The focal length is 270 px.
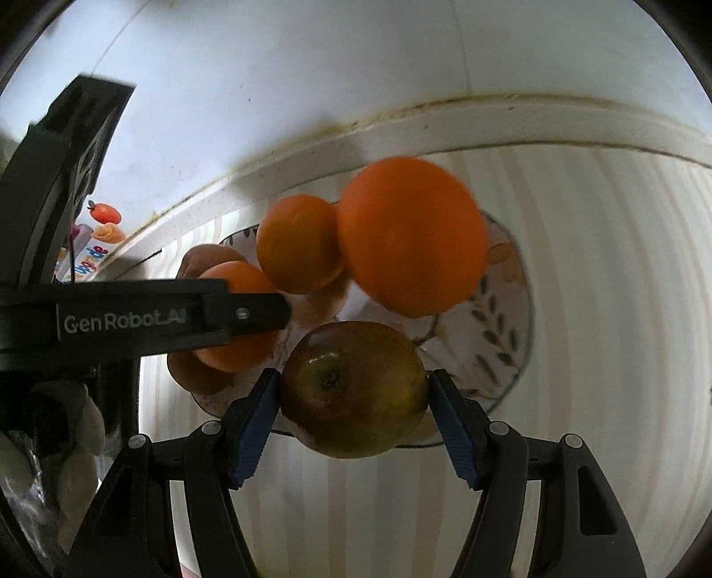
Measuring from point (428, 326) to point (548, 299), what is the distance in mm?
82

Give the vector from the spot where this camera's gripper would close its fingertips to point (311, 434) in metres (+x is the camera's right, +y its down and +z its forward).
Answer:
(-0.018, 0.015, -0.031)

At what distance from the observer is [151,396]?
26.3 cm

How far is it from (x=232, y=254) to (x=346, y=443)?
6.32 inches

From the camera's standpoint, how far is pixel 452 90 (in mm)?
151

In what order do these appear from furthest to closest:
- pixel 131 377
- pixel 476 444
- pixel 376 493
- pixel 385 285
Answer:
pixel 131 377
pixel 376 493
pixel 385 285
pixel 476 444

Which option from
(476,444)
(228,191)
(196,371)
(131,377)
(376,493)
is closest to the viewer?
(476,444)

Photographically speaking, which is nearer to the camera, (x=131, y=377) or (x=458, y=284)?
(x=458, y=284)

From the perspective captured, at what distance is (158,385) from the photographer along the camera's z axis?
0.857 ft

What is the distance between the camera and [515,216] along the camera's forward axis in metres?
0.164

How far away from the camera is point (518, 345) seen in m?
0.122

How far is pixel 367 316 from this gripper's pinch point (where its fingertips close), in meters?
0.057

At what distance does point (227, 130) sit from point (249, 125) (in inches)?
0.83

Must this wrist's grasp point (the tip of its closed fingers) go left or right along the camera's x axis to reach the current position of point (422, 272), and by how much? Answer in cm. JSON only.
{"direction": "right", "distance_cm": 2.7}

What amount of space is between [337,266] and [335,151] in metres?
0.113

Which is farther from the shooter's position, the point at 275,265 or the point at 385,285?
the point at 275,265

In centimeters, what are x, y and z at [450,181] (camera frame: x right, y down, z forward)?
(4.4, -5.5, 11.1)

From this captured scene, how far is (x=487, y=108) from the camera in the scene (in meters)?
0.151

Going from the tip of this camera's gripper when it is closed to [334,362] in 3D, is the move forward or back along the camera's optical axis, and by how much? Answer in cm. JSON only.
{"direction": "back", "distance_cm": 2.7}

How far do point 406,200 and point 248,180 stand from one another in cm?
19.0

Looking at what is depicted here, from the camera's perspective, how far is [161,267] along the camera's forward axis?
0.317m

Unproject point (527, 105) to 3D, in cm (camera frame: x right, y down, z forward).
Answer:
(13.4, -15.2, 13.8)

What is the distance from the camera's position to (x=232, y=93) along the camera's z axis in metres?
0.147

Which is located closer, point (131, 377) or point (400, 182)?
point (400, 182)

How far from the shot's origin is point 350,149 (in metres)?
0.205

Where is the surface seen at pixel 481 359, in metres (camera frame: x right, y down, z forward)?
(0.071, 0.032, 0.139)

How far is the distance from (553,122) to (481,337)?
0.192 m
